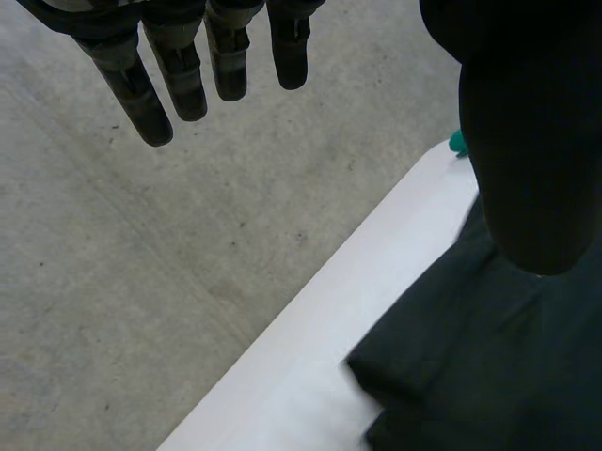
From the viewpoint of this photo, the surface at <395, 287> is 18.1 inches away.
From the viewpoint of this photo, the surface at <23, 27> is 22.1 inches away.
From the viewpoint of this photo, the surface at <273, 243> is 27.5 inches away.
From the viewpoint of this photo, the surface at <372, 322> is 16.9 inches away.
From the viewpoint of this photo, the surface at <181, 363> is 23.3 inches away.
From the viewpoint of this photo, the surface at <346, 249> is 28.3 inches away.
